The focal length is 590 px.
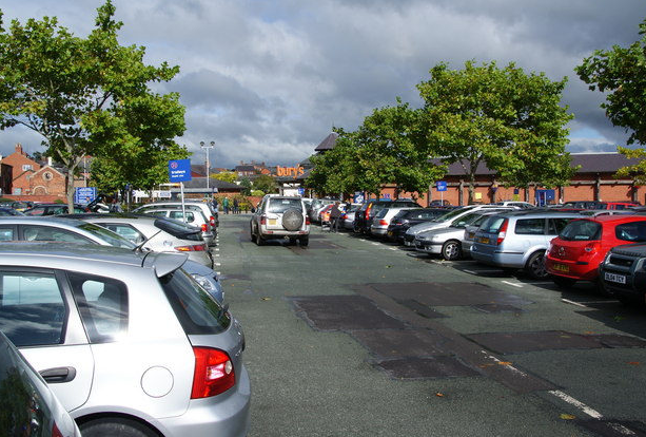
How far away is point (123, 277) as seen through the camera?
3.24 metres

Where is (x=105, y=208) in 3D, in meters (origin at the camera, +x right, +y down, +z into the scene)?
(-13.06, -0.60, 35.43)

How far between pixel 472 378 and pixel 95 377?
407cm

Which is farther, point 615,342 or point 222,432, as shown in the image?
point 615,342

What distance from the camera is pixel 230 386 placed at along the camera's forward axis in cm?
328

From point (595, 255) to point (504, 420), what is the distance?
24.6 feet

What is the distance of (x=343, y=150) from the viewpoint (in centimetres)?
5080

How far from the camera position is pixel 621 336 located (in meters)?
7.99

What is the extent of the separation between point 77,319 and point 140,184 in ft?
100

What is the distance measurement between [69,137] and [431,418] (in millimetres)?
18407

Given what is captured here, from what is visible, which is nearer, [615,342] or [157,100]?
[615,342]

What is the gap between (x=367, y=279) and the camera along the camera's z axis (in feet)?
44.1

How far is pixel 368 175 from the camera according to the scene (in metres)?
40.6

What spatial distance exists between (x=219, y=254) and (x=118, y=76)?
6.69 meters

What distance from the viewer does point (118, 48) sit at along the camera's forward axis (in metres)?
19.9

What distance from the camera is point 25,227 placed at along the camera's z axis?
720 centimetres

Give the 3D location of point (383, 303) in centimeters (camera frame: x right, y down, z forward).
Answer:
(105, 148, 1029)

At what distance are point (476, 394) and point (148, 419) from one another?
3.44 m

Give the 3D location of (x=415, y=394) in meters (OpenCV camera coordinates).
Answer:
(0.86, 1.62, 5.47)

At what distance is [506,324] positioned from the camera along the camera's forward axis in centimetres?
866

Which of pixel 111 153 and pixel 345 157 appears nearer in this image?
pixel 111 153

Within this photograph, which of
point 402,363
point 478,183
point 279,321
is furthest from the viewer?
point 478,183

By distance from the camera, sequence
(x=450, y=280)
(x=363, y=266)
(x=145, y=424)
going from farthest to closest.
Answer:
(x=363, y=266) → (x=450, y=280) → (x=145, y=424)
